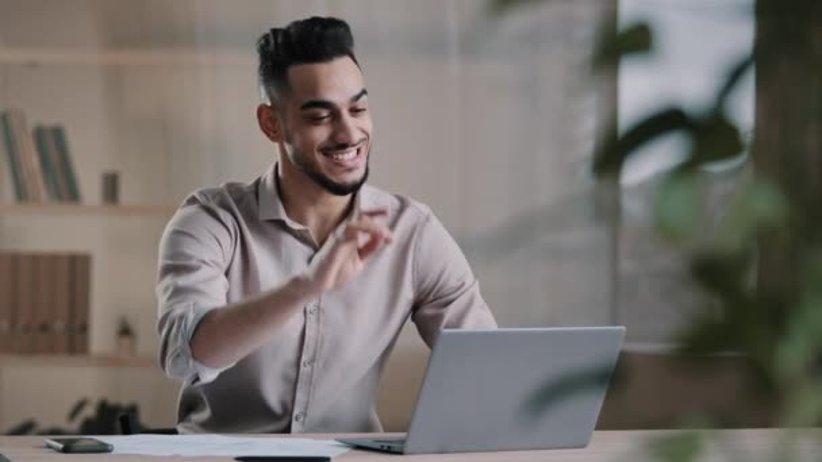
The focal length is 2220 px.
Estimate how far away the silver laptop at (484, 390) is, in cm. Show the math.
Edges: (340, 440), (593, 431)
Physical size parallel to the image plane ≈ 35.2 cm
Size in pixels = sqrt((593 - 340)^2 + (440 - 431)^2) = 253 px
Distance = focal length * physical size / size in pixels = 2220 * 35.2 / 253 = 308.9 cm
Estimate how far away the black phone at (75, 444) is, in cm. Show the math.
Edges: (46, 444), (112, 445)
Physical size parallel to the image plane ≈ 9.3 cm
Size in pixels = sqrt((112 - 46)^2 + (445 - 444)^2) = 66 px
Distance = focal length * physical size / size in pixels = 2220 * 9.3 / 66 = 312.8 cm
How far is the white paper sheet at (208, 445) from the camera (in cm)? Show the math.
Edges: (111, 445), (346, 446)
Physical size parallel to the image plane ≈ 34.0 cm
Size in pixels = sqrt((346 - 111)^2 + (446 - 445)^2) = 235 px
Distance = focal length * physical size / size in pixels = 2220 * 34.0 / 235 = 321.2 cm
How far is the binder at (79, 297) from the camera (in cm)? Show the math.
Edges: (81, 253), (77, 353)
Physical size parallel to the image plane ≈ 30.2 cm
Size in pixels = sqrt((81 - 77)^2 + (353 - 253)^2) = 100 px
Distance = focal length * physical size / size in pixels = 2220 * 30.2 / 100 = 670.4 cm
